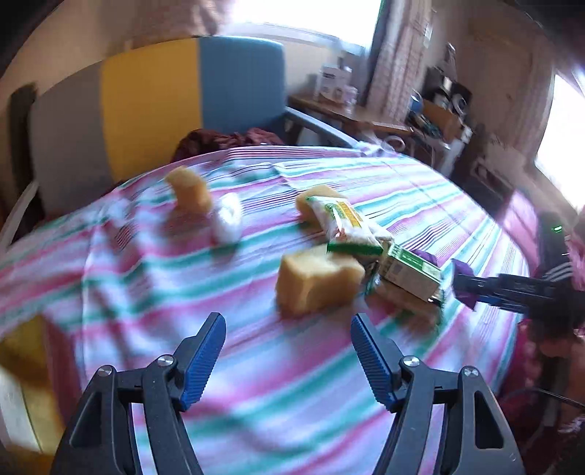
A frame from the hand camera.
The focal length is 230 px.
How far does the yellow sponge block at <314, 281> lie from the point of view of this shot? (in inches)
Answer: roughly 7.4 in
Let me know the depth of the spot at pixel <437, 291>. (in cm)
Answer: roughly 22.6 cm
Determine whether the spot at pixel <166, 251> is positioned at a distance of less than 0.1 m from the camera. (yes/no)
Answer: no
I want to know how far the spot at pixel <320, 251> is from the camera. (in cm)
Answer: roughly 21.2 cm
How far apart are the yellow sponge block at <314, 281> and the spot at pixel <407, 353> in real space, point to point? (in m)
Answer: roughly 0.128 m
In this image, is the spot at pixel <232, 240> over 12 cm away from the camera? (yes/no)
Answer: yes
